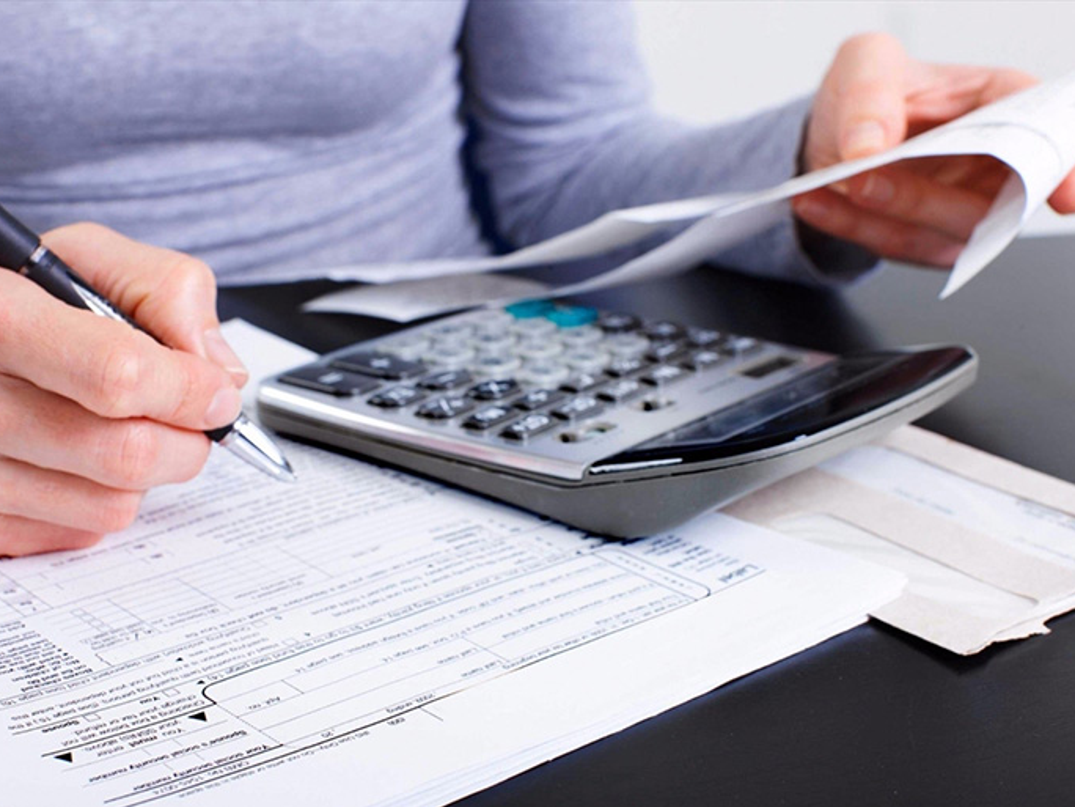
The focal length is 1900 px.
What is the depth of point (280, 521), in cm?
43.8
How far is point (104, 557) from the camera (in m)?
0.426
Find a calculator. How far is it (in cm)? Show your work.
Position in the image: (604, 408)
Endpoints: (258, 408), (962, 389)
Span in pixels = √((962 - 258)² + (408 - 389)²) = 704 px
Real span ≈ 17.2 cm
Distance from the camera = focal length · real span / span in pixels = 1900 · 17.2 / 704 = 46.4 cm
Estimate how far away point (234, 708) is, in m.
0.367
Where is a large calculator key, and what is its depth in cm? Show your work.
Position in the image: (330, 381)
Endpoints: (280, 375), (382, 384)
Span in pixels = √((382 - 280)² + (384 - 375)²) = 102 px
Real span ≈ 2.6 cm
Distance from the camera = focal length · real span / span in pixels = 1900 · 2.6 / 102 = 48.4 cm
